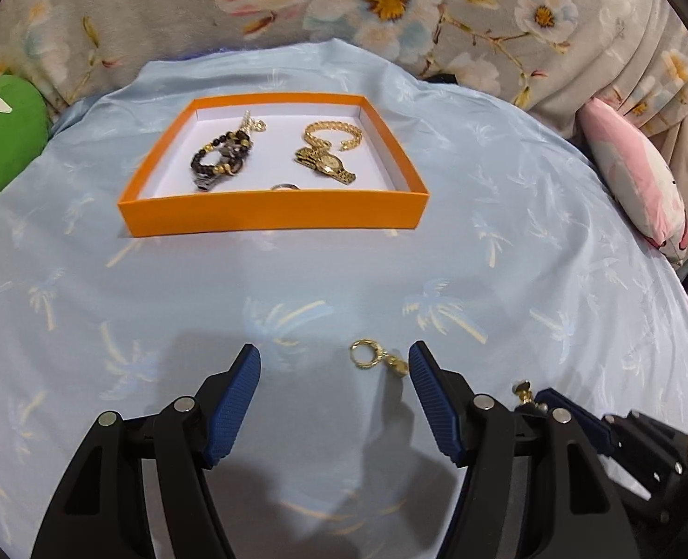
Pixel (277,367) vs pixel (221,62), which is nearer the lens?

Pixel (277,367).

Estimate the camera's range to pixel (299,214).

17.3 centimetres.

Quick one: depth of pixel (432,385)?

9.1 centimetres.

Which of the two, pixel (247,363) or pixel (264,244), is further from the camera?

Pixel (264,244).

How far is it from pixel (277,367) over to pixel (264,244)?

8.0 centimetres.

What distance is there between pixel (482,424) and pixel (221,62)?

45.5 centimetres.

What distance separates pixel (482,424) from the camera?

6.8 centimetres.

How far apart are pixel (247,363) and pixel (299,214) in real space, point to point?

10.3 centimetres.

